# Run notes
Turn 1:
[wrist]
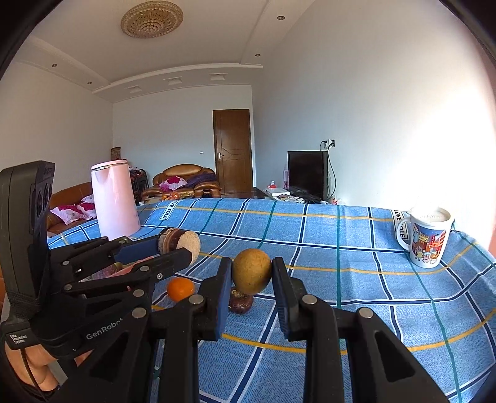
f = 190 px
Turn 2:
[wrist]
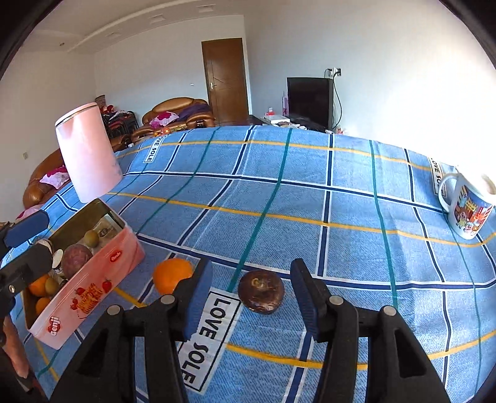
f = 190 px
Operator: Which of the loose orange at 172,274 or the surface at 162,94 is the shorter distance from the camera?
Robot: loose orange at 172,274
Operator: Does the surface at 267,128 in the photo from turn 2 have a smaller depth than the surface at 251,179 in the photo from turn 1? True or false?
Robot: true
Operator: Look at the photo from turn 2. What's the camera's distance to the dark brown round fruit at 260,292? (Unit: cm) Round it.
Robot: 14
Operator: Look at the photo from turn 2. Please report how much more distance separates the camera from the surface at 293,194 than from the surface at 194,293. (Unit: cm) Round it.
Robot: 19
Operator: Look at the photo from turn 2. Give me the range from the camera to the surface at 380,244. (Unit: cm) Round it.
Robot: 18
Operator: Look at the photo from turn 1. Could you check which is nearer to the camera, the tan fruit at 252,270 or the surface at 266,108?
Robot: tan fruit at 252,270
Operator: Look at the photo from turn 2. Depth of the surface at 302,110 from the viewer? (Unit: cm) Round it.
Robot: 159
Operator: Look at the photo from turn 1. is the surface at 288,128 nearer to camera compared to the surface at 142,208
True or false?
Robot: false
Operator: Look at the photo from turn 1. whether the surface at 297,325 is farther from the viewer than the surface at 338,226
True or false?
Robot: false
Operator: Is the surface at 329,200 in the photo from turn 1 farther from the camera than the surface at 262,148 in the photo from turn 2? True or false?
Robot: true
